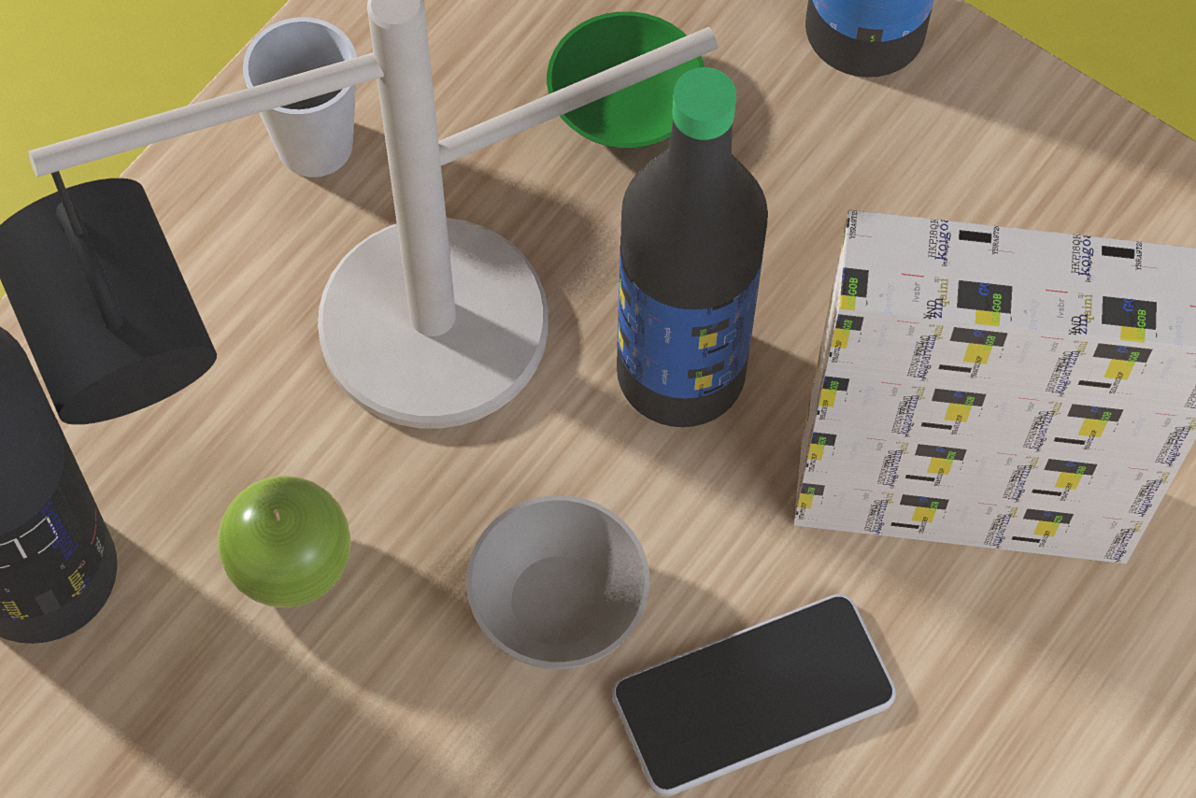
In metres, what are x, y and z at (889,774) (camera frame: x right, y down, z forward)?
(0.158, 0.204, 1.343)

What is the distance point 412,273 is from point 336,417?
11.2cm

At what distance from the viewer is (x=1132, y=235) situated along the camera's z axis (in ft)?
4.87

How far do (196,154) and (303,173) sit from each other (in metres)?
0.07

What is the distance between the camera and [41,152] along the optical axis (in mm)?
1133

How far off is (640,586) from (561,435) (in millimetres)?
116

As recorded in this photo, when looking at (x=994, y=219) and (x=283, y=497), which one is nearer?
(x=283, y=497)

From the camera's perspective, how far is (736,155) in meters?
1.51

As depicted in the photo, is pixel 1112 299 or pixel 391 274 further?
pixel 391 274

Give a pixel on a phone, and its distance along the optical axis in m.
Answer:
(752, 694), 1.353 m

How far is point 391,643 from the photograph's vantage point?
137.3 centimetres

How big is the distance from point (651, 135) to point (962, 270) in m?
0.38

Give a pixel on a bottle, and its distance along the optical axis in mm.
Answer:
(690, 263), 1255 mm

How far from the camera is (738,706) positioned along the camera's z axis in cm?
135.0

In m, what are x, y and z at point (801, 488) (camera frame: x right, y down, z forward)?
(0.112, 0.049, 1.358)

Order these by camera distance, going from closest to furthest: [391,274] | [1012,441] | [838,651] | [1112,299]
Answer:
[1112,299] < [1012,441] < [838,651] < [391,274]

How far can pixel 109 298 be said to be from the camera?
120.5 cm

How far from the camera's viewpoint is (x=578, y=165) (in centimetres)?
150.3

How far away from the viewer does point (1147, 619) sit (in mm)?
1382
